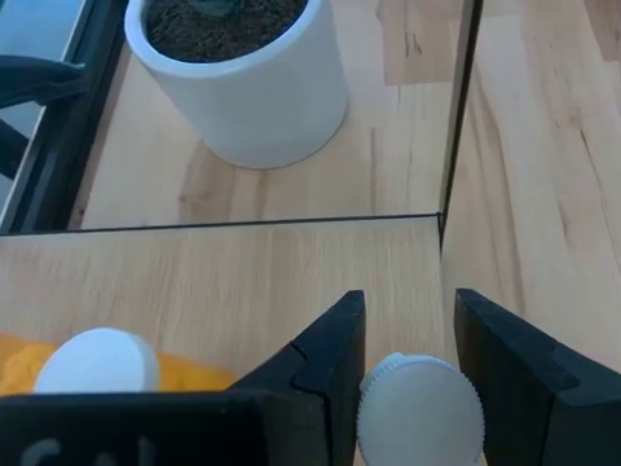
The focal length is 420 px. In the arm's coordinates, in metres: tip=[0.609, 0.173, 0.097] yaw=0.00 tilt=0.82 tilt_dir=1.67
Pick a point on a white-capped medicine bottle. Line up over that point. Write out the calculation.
White-capped medicine bottle: at (418, 404)
Where the gripper would land: (413, 347)
Error right in the picture ≈ 0.002 m
Error up in the picture ≈ -0.026 m
Picture right, in the arm's axes = (cos(yaw), sin(yaw)) = (cos(0.00), sin(0.00)) = (1.000, 0.000)
Picture up, in the arm's axes = (-sin(yaw), cos(yaw)) = (0.000, 1.000)
Move = error right · picture right + error up · picture up = 0.002 · (1.000, 0.000) + (-0.026) · (0.000, 1.000) = (0.002, -0.026) m
New position = tip + move = (0.609, 0.173) + (0.002, -0.026) = (0.611, 0.147) m
Distance to move = √(0.002² + (-0.026)²) = 0.026 m
Lined up already (within 0.02 m)? 0.026 ≥ 0.02, so no
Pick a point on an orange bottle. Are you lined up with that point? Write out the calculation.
Orange bottle: at (95, 369)
Where the gripper would land: (413, 347)
Error right in the picture ≈ -0.069 m
Error up in the picture ≈ -0.017 m
Picture right, in the arm's axes = (cos(yaw), sin(yaw)) = (cos(0.00), sin(0.00)) = (1.000, 0.000)
Picture up, in the arm's axes = (-sin(yaw), cos(yaw)) = (0.000, 1.000)
Move = error right · picture right + error up · picture up = -0.069 · (1.000, 0.000) + (-0.017) · (0.000, 1.000) = (-0.069, -0.017) m
New position = tip + move = (0.609, 0.173) + (-0.069, -0.017) = (0.540, 0.156) m
Distance to move = √((-0.069)² + (-0.017)²) = 0.071 m
Lined up (within 0.02 m)? 0.071 ≥ 0.02, so no
